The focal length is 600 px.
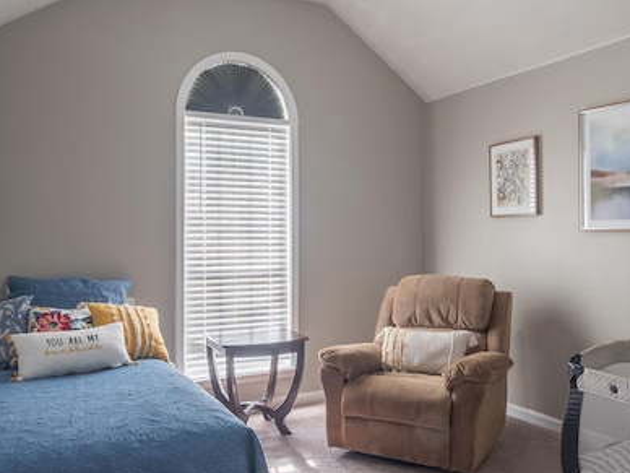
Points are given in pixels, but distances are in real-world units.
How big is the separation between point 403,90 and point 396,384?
2.66 metres

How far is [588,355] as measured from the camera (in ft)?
9.60

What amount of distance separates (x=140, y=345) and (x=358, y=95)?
8.65 ft

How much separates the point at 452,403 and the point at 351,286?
1.70 meters

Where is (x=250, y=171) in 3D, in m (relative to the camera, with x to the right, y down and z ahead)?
(-0.48, -0.49, 4.50)

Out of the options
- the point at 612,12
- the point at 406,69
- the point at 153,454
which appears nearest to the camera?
the point at 153,454

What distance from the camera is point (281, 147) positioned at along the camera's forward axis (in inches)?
181

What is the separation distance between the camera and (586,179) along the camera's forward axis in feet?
12.2

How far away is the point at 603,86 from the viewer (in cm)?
364

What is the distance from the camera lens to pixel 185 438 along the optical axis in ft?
7.05

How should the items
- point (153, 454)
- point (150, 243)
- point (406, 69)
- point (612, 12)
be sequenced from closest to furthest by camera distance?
point (153, 454), point (612, 12), point (150, 243), point (406, 69)

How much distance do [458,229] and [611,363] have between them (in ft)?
6.33

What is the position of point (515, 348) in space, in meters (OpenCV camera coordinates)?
(1.43, 0.80, 4.24)

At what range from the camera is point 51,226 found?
3791 mm

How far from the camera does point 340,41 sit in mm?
4773

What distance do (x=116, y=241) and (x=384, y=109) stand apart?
2.39 metres

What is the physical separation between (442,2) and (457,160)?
4.15 ft

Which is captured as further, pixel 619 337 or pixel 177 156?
pixel 177 156

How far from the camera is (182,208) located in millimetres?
4202

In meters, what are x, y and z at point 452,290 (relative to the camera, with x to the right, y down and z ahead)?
(0.90, 0.35, 3.91)

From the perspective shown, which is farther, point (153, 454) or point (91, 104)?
point (91, 104)

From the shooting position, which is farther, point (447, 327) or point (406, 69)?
point (406, 69)

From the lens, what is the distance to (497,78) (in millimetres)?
4376
